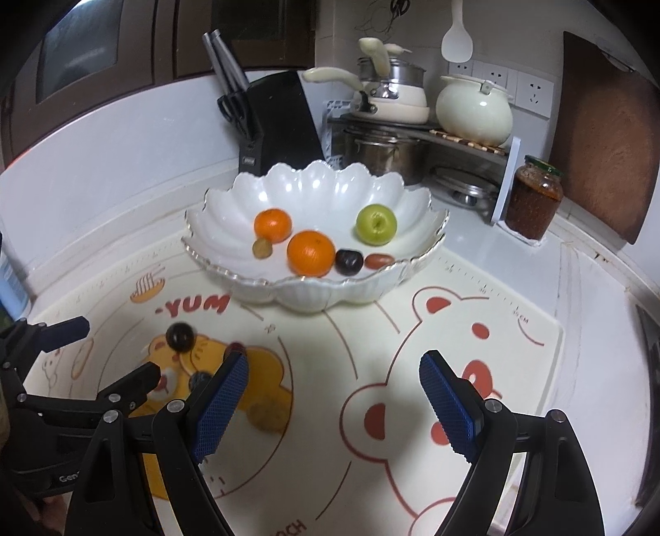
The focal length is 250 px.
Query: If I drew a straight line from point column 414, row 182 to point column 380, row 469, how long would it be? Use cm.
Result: around 52.5 cm
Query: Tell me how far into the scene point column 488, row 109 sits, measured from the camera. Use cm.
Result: around 30.6 cm
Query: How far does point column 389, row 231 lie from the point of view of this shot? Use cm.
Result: around 28.0 cm
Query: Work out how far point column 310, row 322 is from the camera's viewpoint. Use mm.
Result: around 226 mm
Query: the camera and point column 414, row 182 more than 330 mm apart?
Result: yes
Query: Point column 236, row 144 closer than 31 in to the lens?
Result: yes
